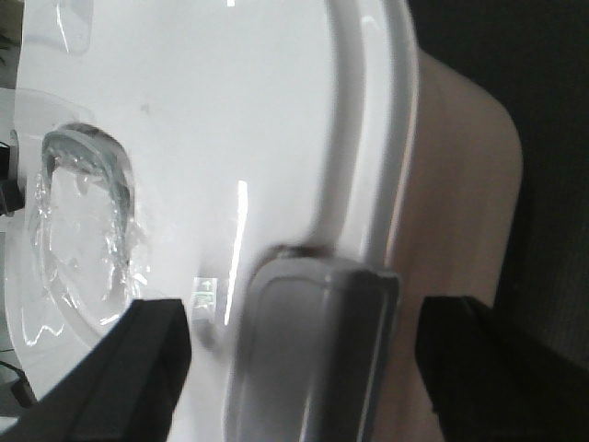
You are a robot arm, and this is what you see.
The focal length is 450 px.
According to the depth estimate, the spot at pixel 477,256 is 5.8in from the camera.
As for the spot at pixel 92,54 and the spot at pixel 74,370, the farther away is the spot at pixel 92,54.
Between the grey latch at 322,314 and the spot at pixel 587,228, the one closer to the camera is the grey latch at 322,314.
